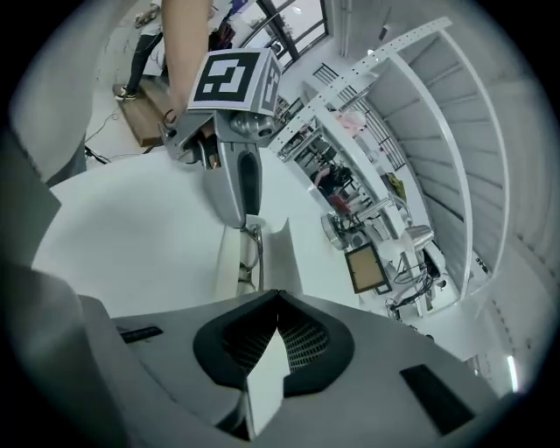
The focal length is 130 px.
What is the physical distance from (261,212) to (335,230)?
295mm

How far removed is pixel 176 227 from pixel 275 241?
0.140m

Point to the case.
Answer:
(267, 376)

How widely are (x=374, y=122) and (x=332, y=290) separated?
20.835 feet

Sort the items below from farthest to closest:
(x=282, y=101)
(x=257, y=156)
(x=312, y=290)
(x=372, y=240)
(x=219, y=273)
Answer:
1. (x=282, y=101)
2. (x=372, y=240)
3. (x=312, y=290)
4. (x=257, y=156)
5. (x=219, y=273)

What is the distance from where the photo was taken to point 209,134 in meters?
0.110

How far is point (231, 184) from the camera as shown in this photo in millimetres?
128

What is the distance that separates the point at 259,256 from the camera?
183mm

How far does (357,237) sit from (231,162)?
3.346ft

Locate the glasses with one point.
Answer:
(252, 254)

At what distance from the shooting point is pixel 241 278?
0.151 meters

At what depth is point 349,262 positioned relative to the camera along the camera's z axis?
1.400 ft

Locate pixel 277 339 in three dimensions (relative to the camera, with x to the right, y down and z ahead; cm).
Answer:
(-0.3, 15.2, 13.9)

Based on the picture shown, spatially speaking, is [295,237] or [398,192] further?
[398,192]

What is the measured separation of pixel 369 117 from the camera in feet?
12.135

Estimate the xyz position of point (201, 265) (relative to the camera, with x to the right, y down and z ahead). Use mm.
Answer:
(-88, 48, 132)

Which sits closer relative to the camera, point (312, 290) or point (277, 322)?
point (277, 322)

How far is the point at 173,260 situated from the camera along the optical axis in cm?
11.3

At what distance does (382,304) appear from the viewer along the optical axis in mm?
992
